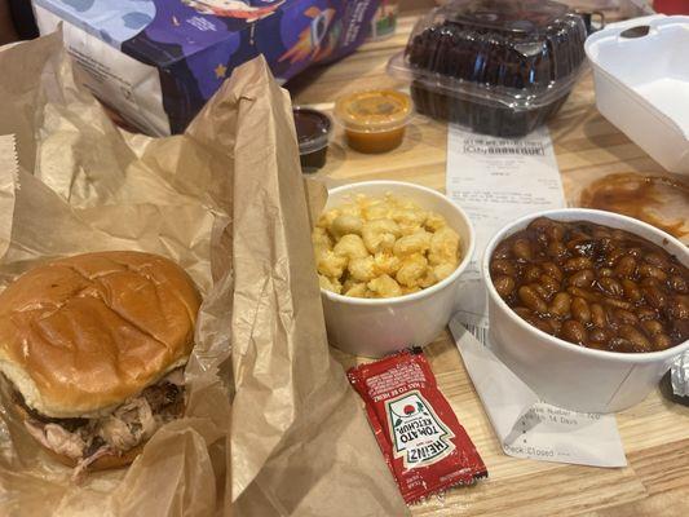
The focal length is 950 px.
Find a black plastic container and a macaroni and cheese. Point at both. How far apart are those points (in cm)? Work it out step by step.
Black plastic container: at (312, 137), depth ≈ 67.9 cm
Macaroni and cheese: at (383, 247), depth ≈ 54.1 cm
Difference in the image plane ≈ 9.2 cm
Depth difference = 67.9 - 54.1 = 13.8 cm
Straight-line distance = sqrt(difference in the image plane^2 + depth difference^2) = sqrt(9.2^2 + 13.8^2) = 16.6 cm
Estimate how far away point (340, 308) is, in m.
0.520
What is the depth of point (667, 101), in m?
0.709
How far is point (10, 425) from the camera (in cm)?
51.8
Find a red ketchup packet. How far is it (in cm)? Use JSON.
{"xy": [415, 427], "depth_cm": 49.8}
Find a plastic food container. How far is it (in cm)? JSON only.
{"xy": [400, 310], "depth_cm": 51.8}
